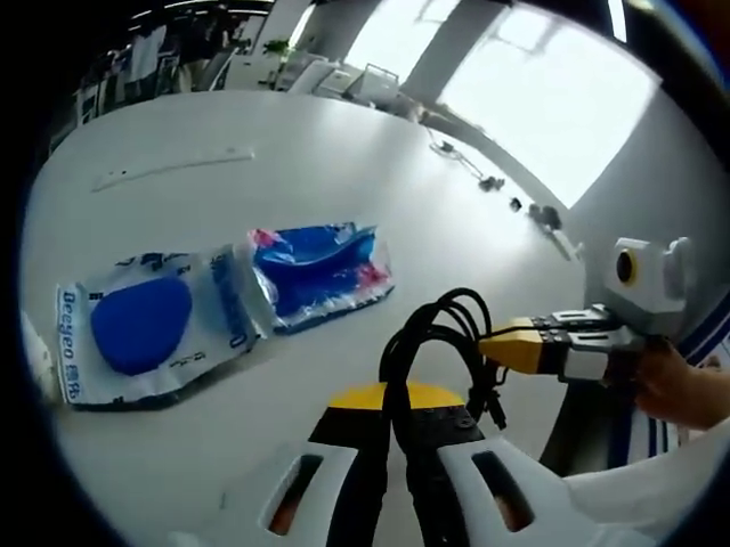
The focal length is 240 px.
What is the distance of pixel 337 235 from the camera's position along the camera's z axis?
265 mm

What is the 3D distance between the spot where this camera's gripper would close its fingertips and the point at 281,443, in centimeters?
9.3

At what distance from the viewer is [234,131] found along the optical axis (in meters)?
0.334

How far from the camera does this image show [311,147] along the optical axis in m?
0.401

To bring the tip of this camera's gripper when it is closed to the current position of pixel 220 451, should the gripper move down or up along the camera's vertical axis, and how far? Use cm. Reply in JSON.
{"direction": "down", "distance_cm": 6.3}

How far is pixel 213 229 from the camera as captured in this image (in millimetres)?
202

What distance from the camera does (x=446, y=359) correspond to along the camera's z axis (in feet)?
0.776

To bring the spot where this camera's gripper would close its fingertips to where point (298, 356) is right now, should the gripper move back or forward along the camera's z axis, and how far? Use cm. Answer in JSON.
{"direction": "forward", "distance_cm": 5.0}

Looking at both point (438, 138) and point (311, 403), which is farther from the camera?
point (438, 138)

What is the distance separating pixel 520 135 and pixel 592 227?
101.1 centimetres

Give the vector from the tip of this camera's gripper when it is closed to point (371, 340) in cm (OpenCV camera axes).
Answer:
(-1.3, 0.3, 8.9)

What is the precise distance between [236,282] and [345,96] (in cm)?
243.0

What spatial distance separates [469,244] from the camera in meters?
0.420

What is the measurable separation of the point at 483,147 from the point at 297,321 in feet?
7.591

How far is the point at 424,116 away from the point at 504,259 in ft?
6.043

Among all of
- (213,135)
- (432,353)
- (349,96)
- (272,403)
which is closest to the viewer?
(272,403)

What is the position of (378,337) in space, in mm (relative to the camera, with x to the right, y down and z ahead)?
(-9, 52, 219)

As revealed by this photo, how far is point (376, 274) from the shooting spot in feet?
0.850

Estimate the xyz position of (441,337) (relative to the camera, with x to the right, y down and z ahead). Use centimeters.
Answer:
(3.8, 4.0, 16.4)

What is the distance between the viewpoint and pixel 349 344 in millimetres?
201

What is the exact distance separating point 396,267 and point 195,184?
29.1 cm

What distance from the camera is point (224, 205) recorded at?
22.6cm

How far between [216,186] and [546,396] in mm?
540

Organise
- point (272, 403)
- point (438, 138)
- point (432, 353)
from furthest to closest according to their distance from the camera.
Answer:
1. point (438, 138)
2. point (432, 353)
3. point (272, 403)

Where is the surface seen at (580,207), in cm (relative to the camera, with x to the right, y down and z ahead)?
(155.7, -59.6, 144.4)

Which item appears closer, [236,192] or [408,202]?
[236,192]

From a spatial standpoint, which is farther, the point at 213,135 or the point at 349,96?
the point at 349,96
